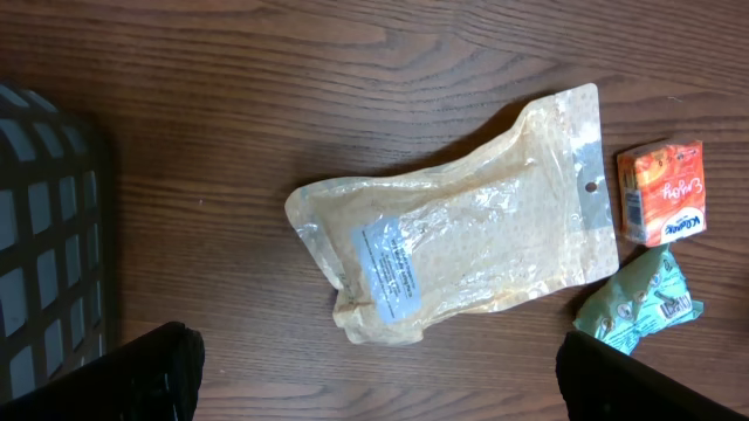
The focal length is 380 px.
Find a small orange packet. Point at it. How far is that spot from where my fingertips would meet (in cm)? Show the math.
Where the fingertips would meet: at (371, 345), depth ≈ 9.5 cm
Small orange packet: at (661, 171), depth ≈ 28.0 cm
Forward = object depth - fingertip depth = 28.0 - 9.5 = 18.5 cm
Right of the fingertips ≈ 21.4 cm
Down from the fingertips ≈ -6.4 cm
Straight-line distance = √(forward² + right² + down²) = √(18.5² + 21.4² + (-6.4)²) = 29.0 cm
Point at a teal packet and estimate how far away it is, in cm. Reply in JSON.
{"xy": [644, 303], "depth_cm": 29.7}
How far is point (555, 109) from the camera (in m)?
0.265
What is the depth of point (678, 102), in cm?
29.9
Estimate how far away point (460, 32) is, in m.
0.267
